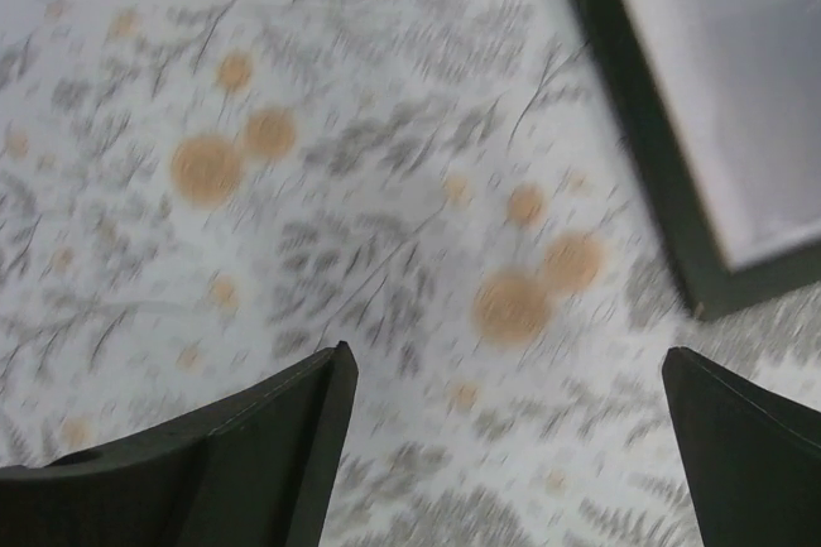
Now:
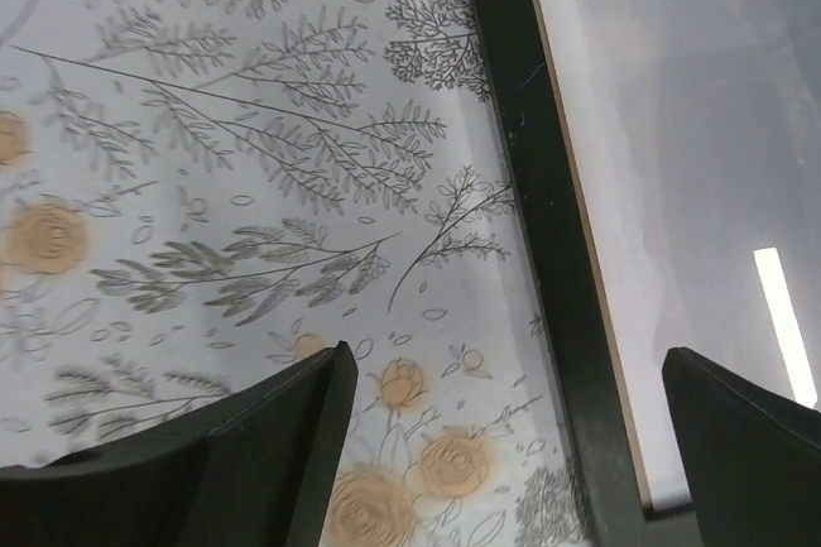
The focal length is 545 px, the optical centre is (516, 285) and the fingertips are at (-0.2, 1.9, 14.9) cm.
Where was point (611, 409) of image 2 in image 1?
[690, 201]
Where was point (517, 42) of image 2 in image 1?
out of view
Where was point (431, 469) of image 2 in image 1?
[556, 267]
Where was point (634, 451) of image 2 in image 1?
[713, 232]
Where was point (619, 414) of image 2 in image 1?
[697, 204]
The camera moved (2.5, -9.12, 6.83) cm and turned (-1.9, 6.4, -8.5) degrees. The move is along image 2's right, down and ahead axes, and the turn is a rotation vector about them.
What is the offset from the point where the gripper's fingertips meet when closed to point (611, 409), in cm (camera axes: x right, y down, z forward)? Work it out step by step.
In image 1: (690, 201)
Lens distortion: small
Corrected for the turn = (690, 201) rotated by (1.9, -6.4, 8.5) degrees = (637, 207)
Disparity in y = 207 - 409 = -202 px
Pixels from centre = 207 - 285 = -78 px
Depth = (focal length * move down - pixels from centre * move ahead) / disparity = (545 * (-9.12) - (-78) * 6.83) / (-202) = (-4970.4 - (-532.74)) / (-202) = -4437.66 / (-202) = 22.0 cm
Right of the camera = (x - centre x) * depth / focal length = (611 - 516) * 22.0 / 545 = 3.8 cm
Down from the camera = (y - centre y) * depth / focal length = (409 - 285) * 22.0 / 545 = 5.0 cm
Offset = (right, down, depth) - fingertips = (3.8, 5.0, 22.0) - (-0.2, 1.9, 14.9) = (4.0, 3.1, 7.1) cm
Between the fingers? no
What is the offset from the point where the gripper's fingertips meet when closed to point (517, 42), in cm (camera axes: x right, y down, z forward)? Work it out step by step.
In image 1: out of view, so can't triangulate
Depth ~ 20.0 cm
Right of the camera = (x - centre x) * depth / focal length = (517 - 516) * 20.0 / 545 = 0.0 cm
Down from the camera = (y - centre y) * depth / focal length = (42 - 285) * 20.0 / 545 = -8.9 cm
Offset = (right, down, depth) - fingertips = (0.0, -8.9, 20.0) - (-0.2, 1.9, 14.9) = (0.2, -10.8, 5.1) cm
Between the fingers? no
